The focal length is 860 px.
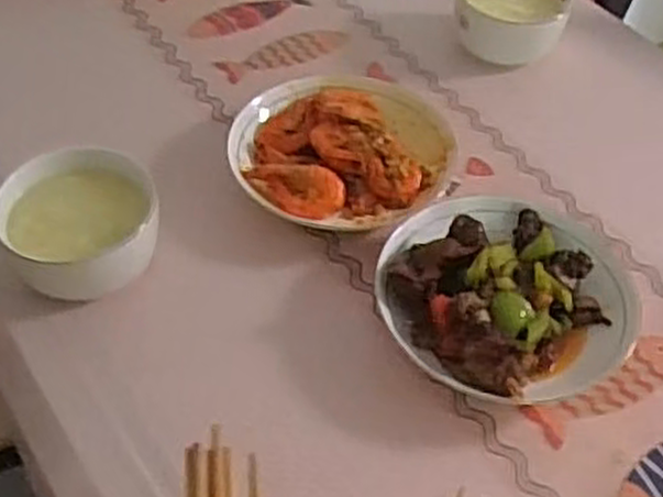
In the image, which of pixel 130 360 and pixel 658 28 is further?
pixel 658 28

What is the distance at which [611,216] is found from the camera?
787 mm

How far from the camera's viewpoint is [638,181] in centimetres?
79.2

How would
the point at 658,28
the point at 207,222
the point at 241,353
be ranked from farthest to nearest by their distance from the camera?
1. the point at 658,28
2. the point at 207,222
3. the point at 241,353

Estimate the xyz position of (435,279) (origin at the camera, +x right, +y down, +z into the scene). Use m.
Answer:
(0.080, 0.024, 0.662)

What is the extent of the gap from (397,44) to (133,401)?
19.40 inches

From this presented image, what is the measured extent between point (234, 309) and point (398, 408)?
158 mm

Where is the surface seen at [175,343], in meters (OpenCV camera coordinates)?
(-0.120, 0.073, 0.671)

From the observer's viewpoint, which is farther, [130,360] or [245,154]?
[245,154]

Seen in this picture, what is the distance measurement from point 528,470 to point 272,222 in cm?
30.5

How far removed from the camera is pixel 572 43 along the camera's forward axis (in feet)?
2.957

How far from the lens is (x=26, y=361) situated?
650 mm

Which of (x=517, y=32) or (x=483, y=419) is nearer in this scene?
(x=483, y=419)

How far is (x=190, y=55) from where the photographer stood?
0.910 meters

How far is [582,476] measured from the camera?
1.987ft

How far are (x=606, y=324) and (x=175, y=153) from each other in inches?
16.28

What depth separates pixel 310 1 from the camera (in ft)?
3.265

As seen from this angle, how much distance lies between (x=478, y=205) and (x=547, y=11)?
292 millimetres

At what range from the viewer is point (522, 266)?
2.198ft

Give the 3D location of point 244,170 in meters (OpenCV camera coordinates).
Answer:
(-0.076, -0.068, 0.765)

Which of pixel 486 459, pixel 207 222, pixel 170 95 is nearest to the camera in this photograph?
pixel 486 459

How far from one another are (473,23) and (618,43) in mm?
162

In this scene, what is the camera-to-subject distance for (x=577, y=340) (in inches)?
26.37
